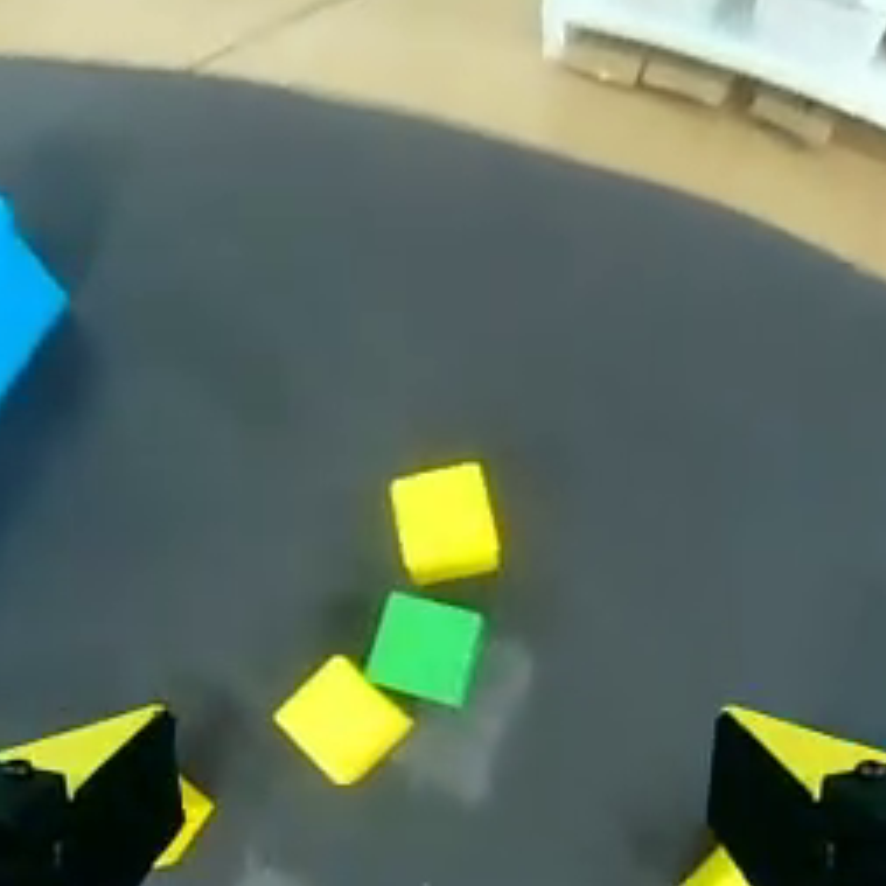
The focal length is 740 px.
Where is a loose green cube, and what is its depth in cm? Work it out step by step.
Pixel: (421, 649)
Edges: (376, 633), (475, 666)
Apparent size = sqrt((475 - 376)**2 + (666 - 633)**2) = 104 px
Physical size ~ 3.2 cm
Depth = focal length * physical size / apparent size = 740 * 3.2 / 104 = 22.8 cm
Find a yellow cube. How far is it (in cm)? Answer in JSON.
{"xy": [337, 716], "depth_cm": 21.4}
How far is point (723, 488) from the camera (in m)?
0.264
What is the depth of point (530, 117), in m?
1.353
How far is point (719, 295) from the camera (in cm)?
29.6
